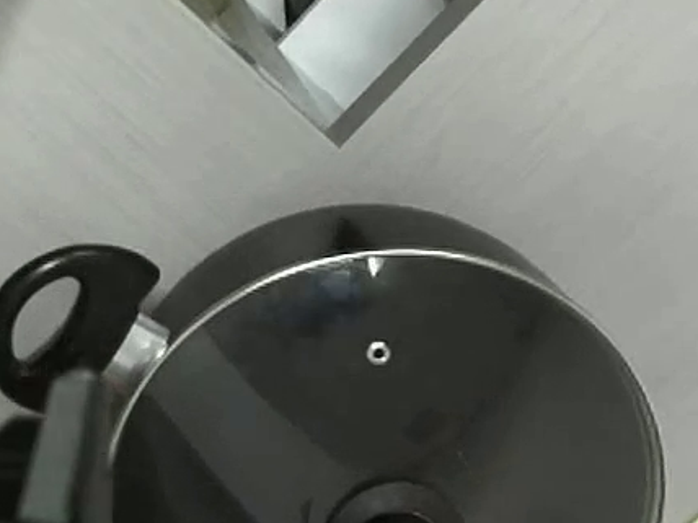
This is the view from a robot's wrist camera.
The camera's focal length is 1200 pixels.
How far away does the surface at 224,325 sit from the point where this was shot? Answer in metres.
0.498 m
Is the surface at 674,258 or the lid @ 465,401 the nearer one?
The lid @ 465,401
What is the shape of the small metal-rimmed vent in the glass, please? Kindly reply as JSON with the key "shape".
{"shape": "round"}
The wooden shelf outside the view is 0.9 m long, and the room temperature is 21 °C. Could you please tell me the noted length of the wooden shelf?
0.9 m
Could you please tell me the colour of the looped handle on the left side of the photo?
The looped handle is black.
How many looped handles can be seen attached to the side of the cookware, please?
There is one looped handle in view.
